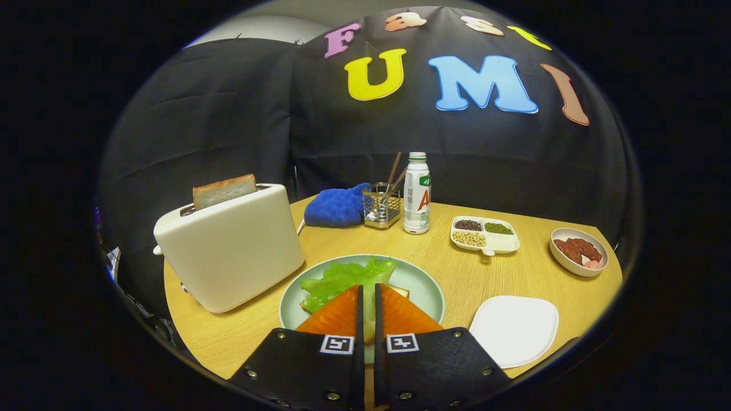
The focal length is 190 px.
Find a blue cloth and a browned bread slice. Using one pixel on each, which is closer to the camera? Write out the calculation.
Blue cloth: pixel (337, 206), depth ~ 47.2 cm
Browned bread slice: pixel (224, 190), depth ~ 21.4 cm
Comparison: 21.4 < 47.2
Answer: browned bread slice
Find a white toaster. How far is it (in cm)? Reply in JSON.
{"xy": [234, 248], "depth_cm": 19.0}
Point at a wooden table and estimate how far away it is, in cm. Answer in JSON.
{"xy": [514, 274], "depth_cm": 23.9}
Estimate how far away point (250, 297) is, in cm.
20.9
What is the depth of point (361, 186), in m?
0.537
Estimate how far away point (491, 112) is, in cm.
41.7
